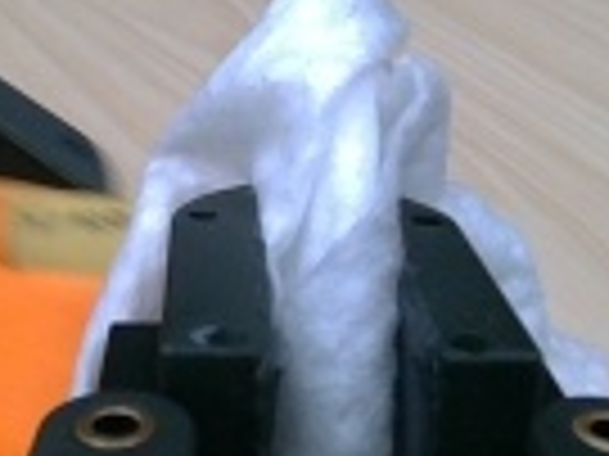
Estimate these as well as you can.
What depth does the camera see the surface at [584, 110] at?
Maybe 32.2cm.

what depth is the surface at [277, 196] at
It's about 9.4cm away.

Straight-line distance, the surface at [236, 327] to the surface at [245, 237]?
I get 1.5cm.

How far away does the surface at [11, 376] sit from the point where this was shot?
The surface at [11, 376] sits about 10.8cm away.

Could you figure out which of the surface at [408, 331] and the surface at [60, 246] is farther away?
I'd go with the surface at [60, 246].

